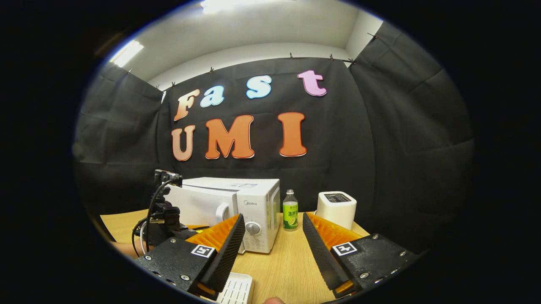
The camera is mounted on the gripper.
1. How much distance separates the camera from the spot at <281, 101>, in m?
~0.771 metres
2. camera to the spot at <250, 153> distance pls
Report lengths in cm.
~77.9 centimetres
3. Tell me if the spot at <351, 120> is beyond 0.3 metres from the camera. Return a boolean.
true
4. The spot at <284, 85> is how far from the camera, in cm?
~77.6 centimetres
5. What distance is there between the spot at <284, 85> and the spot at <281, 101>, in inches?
~5.8 inches
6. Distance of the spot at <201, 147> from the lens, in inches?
~33.1 inches
